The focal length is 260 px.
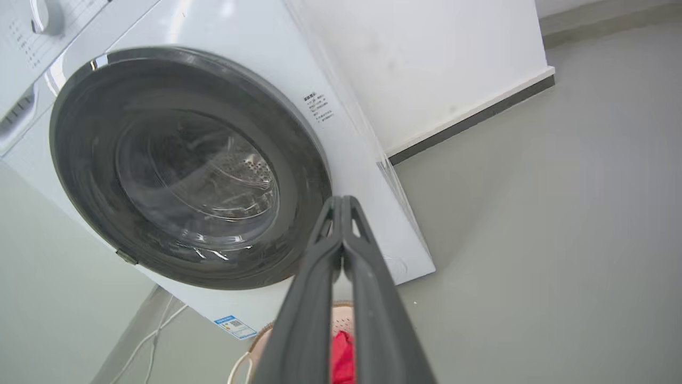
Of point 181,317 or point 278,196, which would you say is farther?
point 181,317

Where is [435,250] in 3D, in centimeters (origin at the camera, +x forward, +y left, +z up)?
(71.5, -26.3, -16.3)

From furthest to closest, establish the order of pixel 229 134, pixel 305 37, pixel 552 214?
pixel 552 214, pixel 229 134, pixel 305 37

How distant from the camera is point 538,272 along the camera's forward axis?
0.542 m

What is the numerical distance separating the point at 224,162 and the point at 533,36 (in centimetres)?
107.4

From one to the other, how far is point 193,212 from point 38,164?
281 mm

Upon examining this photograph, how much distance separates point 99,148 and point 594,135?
115.4 cm

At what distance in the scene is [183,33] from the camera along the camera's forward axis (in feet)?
1.171

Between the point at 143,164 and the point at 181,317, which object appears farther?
the point at 181,317

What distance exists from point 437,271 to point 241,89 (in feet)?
1.964

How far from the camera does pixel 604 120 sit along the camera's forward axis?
2.381ft

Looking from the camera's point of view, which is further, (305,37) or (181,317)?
(181,317)

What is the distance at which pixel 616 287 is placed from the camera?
0.451m

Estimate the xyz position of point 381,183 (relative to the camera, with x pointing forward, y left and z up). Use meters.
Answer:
(0.492, -0.080, 0.012)

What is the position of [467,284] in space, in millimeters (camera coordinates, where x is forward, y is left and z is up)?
(602, -296, -216)

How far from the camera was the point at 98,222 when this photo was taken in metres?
0.507

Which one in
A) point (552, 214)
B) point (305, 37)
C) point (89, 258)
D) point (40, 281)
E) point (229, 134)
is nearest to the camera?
point (305, 37)

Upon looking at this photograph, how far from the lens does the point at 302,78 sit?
0.389 meters

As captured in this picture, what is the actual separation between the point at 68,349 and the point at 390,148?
1.453 meters

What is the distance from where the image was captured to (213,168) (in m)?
0.518

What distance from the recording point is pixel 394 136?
1.076 meters

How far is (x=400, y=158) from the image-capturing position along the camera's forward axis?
3.679 feet

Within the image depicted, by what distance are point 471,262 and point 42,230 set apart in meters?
1.507
